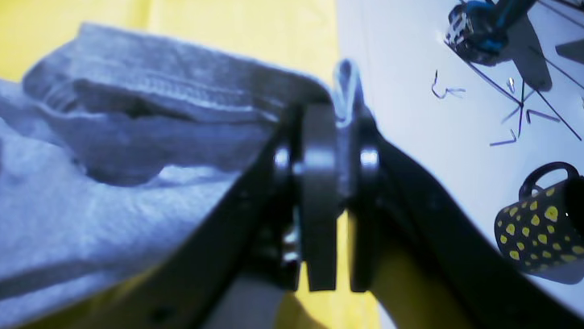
Please tell me the depth of pixel <528, 2> as seen from the camera.
(A) 22 inches
(B) 5 inches
(C) 11 inches
(A) 22 inches
Tell me which of pixel <14, 48> and pixel <153, 312> is more distant from the lens.
(A) pixel <153, 312>
(B) pixel <14, 48>
(B) pixel <14, 48>
How far back from the lens is pixel <254, 222>? (Unit: inches) Roughly is fine.
3 inches
From where this photo was taken, how far away is pixel <17, 9>?
(A) 9 inches
(B) 16 inches
(B) 16 inches
Any idea how far pixel <503, 185> is from pixel <528, 2>?
(A) 10 inches
(B) 5 inches
(C) 21 inches
(A) 10 inches
